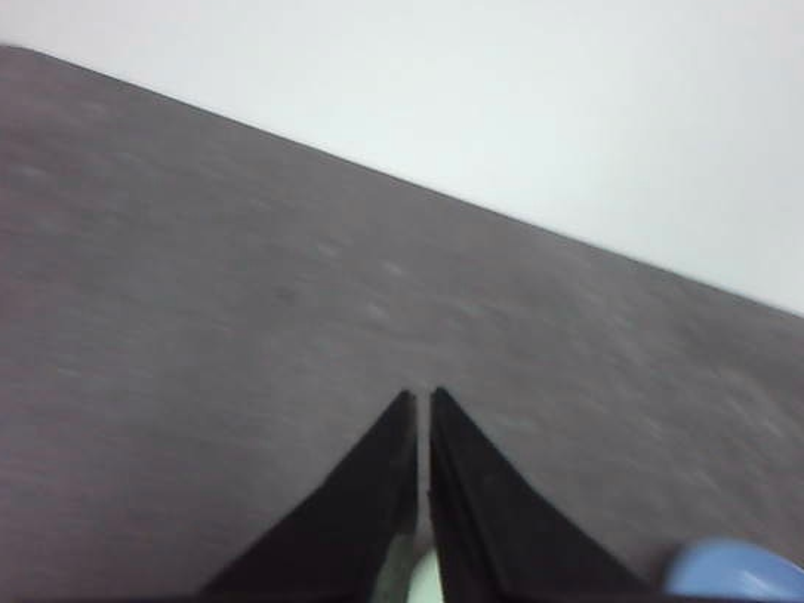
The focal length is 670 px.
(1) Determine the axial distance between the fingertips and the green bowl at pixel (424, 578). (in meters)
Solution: 0.17
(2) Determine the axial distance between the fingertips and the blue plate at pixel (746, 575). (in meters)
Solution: 0.25
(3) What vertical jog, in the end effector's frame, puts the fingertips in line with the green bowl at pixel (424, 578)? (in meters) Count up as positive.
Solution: -0.22
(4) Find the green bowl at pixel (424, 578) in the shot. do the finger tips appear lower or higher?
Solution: higher
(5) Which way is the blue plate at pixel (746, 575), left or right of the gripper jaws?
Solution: right
